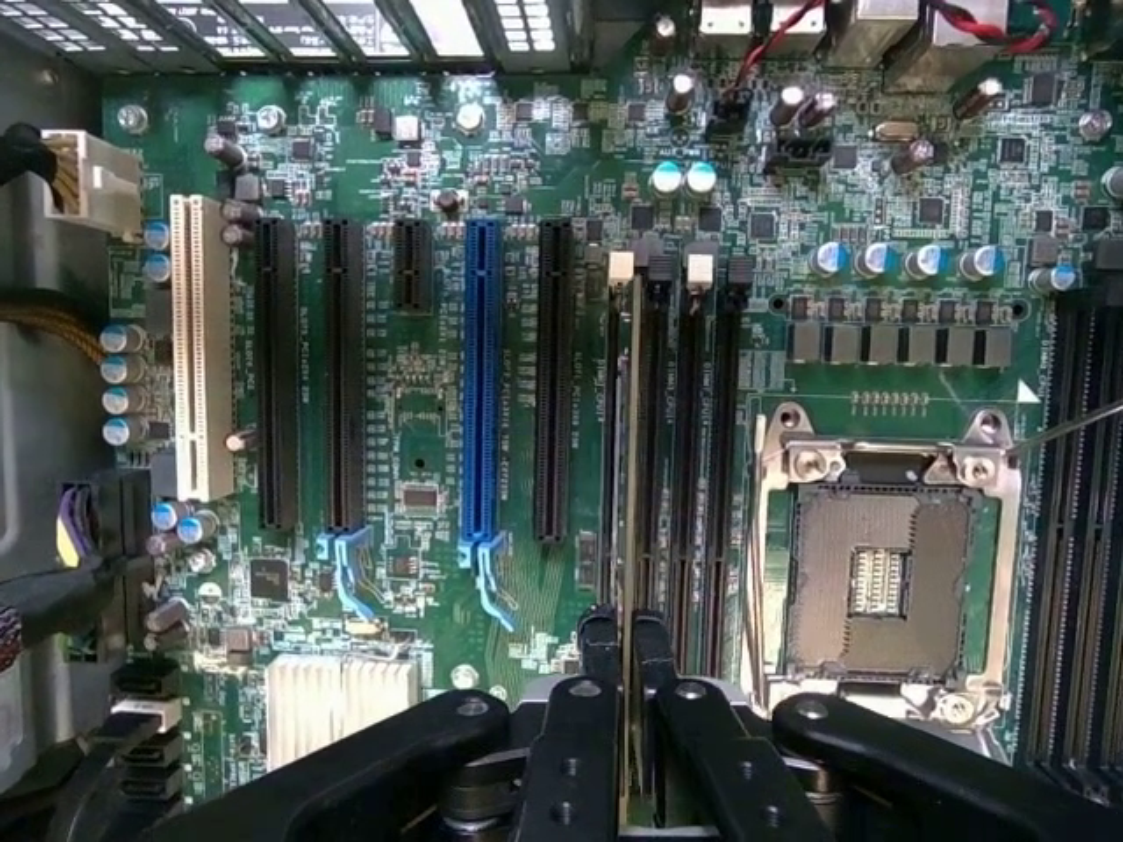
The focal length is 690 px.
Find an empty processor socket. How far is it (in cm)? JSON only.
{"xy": [876, 577], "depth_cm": 20.0}
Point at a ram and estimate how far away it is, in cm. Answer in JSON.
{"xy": [629, 441], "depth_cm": 19.7}
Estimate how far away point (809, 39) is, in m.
0.178
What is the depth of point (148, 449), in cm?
21.1
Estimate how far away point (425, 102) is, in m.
0.197
